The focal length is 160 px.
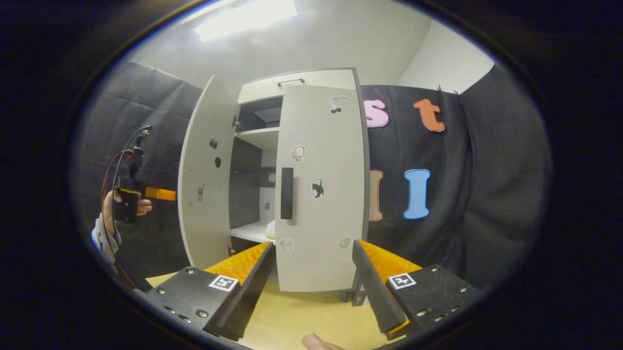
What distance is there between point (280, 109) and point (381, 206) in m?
0.761

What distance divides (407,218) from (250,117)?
99.9 centimetres

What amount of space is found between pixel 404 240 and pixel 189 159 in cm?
106.0

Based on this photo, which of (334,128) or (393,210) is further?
(393,210)

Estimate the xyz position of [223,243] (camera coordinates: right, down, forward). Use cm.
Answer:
(-33.2, 27.2, 46.0)

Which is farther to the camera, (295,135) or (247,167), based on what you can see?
(247,167)

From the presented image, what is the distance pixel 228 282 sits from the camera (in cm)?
6.0

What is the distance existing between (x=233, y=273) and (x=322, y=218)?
0.341m

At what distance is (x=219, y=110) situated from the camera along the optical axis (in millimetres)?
430

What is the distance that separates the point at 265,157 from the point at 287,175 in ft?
1.466

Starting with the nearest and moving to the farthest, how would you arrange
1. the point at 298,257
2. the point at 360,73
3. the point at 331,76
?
the point at 298,257 < the point at 331,76 < the point at 360,73

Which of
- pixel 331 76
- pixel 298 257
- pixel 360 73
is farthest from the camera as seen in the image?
pixel 360 73

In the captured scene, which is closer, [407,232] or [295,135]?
[295,135]

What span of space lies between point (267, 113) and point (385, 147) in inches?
25.88

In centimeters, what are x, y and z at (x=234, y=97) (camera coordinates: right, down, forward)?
(-32.7, -38.6, 51.0)

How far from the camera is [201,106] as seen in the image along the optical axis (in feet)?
1.115

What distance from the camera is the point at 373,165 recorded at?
0.806m

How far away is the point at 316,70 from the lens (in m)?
0.520

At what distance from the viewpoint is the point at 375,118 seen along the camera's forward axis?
0.819m

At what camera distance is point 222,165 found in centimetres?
48.8

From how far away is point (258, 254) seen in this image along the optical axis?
114 millimetres

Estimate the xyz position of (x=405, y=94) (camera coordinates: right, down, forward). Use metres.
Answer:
(0.617, -0.641, 0.752)

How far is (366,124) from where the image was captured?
442mm
